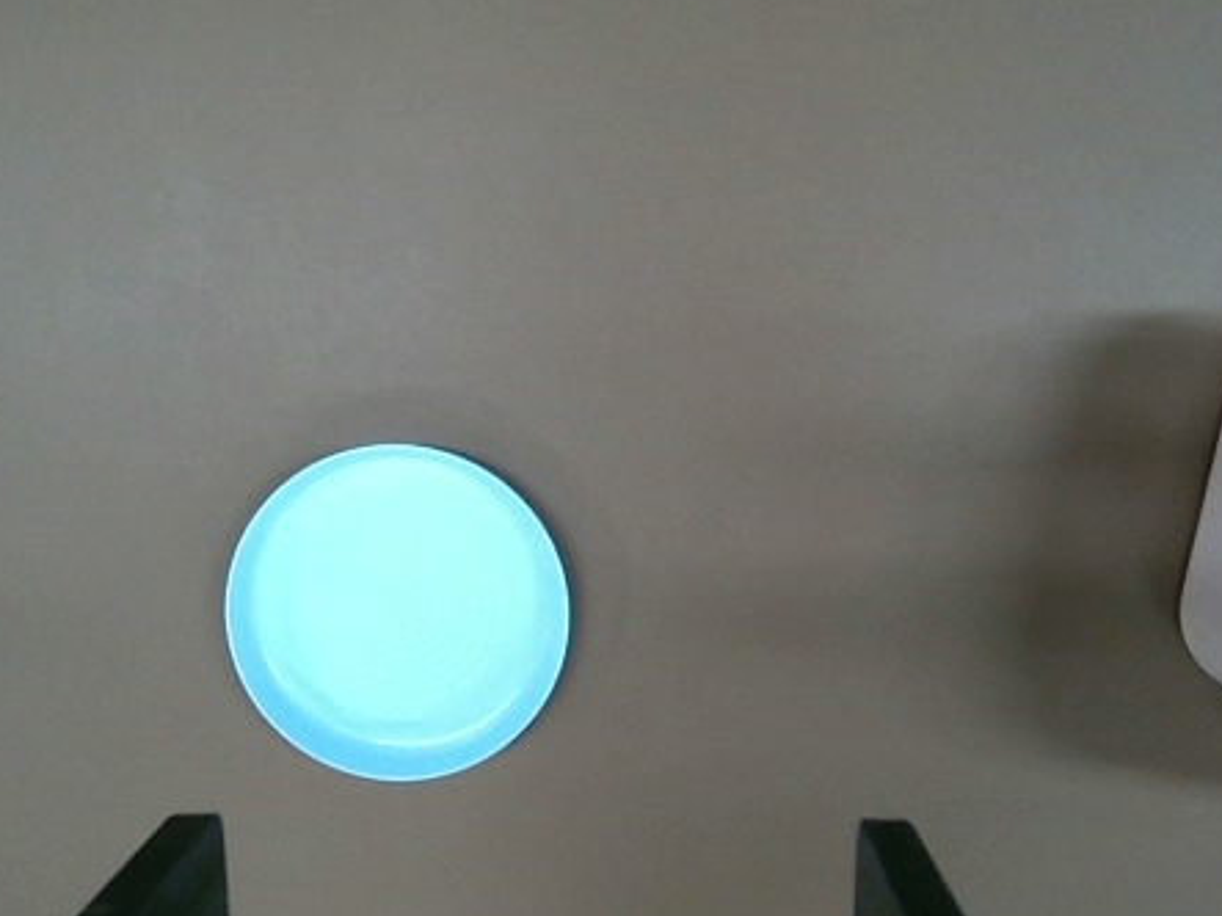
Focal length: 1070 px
<question>Which way should someone move the blue plate at [401, 613] so it appears centred left-to-right in the photo, with the camera unchanged?
[A] left [B] right</question>
<answer>[B] right</answer>
<question>The blue plate at [401, 613] narrower than 10 centimetres?
[A] Yes [B] No</question>
<answer>[B] No</answer>
